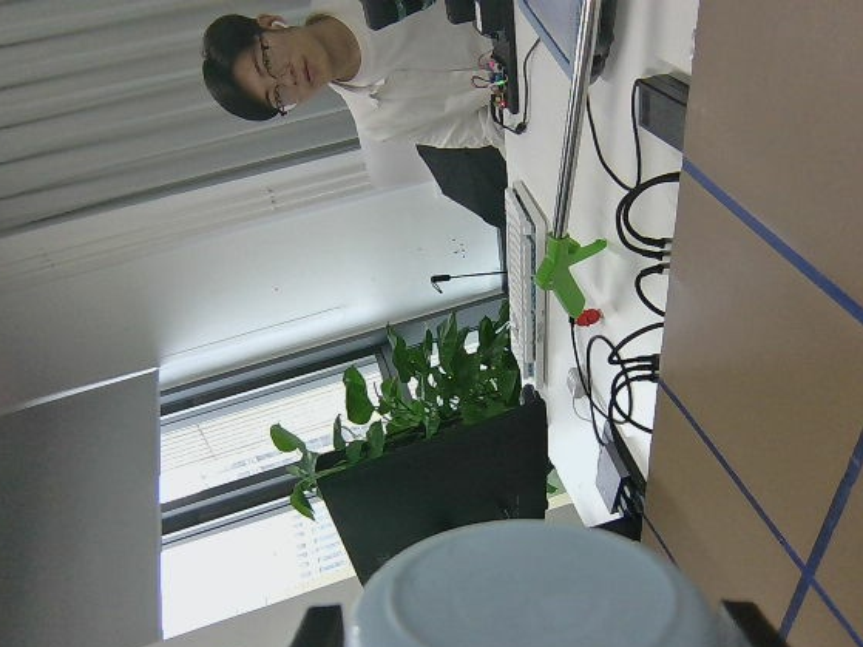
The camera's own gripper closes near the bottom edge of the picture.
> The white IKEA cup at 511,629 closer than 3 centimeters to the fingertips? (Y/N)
N
